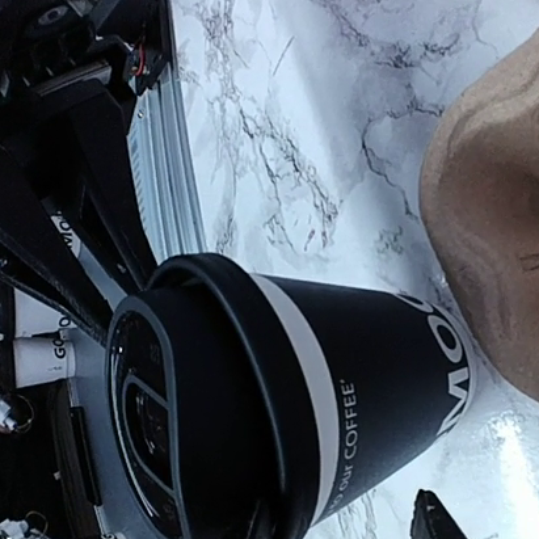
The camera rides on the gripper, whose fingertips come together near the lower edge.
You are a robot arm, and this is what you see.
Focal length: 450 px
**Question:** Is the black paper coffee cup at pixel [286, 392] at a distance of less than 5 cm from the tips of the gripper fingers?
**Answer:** Yes.

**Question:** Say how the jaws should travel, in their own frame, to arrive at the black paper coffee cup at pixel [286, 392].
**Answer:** Left by 1.1 cm; up by 3.0 cm; forward by 0.9 cm.

